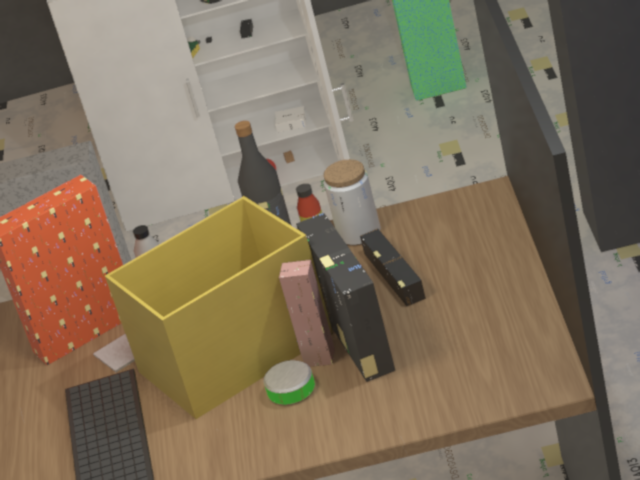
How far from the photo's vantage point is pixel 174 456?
3048mm

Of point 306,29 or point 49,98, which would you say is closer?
point 306,29

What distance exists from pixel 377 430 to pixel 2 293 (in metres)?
2.236

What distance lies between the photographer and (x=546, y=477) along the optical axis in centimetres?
391.3

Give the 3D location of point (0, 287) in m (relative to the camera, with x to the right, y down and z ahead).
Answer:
(-0.891, 0.132, 5.019)

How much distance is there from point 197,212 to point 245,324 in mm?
2035

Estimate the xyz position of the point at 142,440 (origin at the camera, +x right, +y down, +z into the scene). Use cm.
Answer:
(-30.4, 34.3, 308.0)

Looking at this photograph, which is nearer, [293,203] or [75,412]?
[75,412]

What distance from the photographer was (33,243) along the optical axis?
322.9cm

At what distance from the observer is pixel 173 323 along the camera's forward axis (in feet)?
9.882

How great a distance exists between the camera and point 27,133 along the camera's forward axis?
572.6cm

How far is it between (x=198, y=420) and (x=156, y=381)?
13.4 cm

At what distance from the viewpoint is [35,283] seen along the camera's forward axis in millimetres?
3263

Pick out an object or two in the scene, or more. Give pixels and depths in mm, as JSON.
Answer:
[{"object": "box", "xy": [307, 313], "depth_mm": 3099}]

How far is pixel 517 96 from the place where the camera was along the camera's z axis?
9.721 feet

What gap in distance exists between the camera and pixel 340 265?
3061 millimetres

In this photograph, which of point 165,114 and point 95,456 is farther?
point 165,114

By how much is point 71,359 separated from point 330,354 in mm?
518
